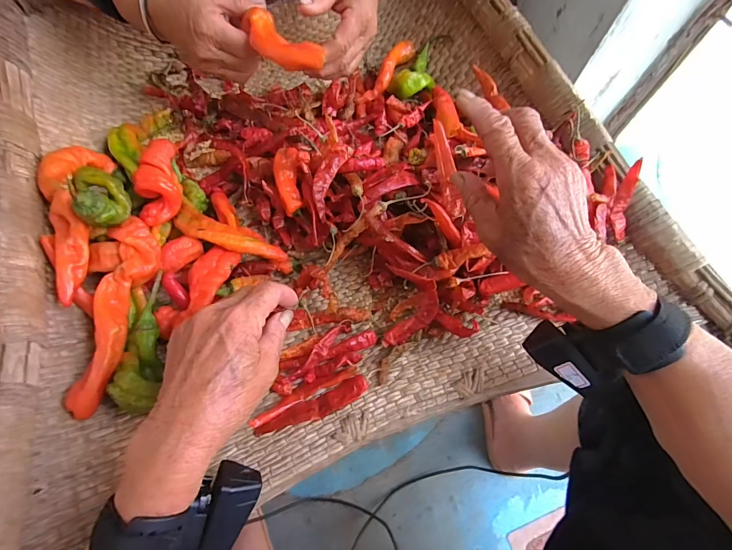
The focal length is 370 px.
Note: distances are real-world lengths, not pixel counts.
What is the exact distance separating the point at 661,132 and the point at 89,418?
117.4cm

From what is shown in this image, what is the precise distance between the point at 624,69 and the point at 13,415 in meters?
1.07

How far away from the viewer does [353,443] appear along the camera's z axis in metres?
0.31

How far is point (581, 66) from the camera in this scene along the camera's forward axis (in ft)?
2.40

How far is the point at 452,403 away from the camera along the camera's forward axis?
339 mm

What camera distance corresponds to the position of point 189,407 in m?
0.22

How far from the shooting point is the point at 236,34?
0.36m

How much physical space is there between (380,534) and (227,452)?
0.44 m

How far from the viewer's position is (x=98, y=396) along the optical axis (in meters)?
0.29

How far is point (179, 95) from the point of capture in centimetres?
50.3

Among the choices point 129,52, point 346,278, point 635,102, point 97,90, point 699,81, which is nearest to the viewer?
point 346,278

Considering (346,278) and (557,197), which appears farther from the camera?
(346,278)

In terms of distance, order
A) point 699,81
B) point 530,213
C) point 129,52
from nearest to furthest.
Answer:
point 530,213
point 129,52
point 699,81

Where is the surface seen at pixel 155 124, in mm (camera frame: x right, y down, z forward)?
(-257, -183, 457)

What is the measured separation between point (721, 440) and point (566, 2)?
82.9cm

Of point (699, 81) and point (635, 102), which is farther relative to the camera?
point (635, 102)

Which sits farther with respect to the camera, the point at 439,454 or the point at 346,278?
the point at 439,454

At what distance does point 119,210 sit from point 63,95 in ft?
0.61

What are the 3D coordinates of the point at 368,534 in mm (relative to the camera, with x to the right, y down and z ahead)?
(4, 434, 620)

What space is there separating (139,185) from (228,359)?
0.23 m

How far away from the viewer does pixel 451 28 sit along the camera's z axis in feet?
1.69

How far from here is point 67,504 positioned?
0.853 ft

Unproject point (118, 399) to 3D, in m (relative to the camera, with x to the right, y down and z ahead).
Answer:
(-0.188, 0.094, 0.283)
